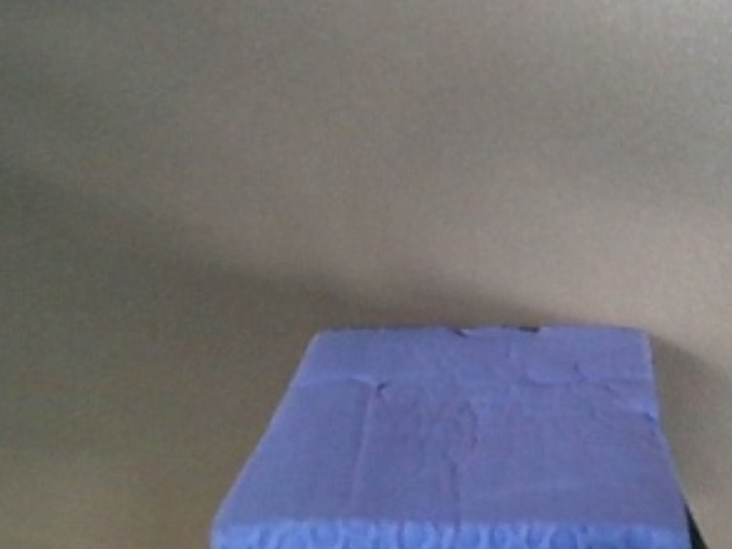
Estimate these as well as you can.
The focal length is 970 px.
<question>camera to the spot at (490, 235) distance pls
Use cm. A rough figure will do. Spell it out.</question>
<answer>Sixteen centimetres</answer>
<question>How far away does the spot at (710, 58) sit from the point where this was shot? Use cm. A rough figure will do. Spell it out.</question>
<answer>Fourteen centimetres</answer>
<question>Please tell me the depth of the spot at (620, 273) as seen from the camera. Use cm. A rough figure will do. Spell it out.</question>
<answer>Sixteen centimetres</answer>
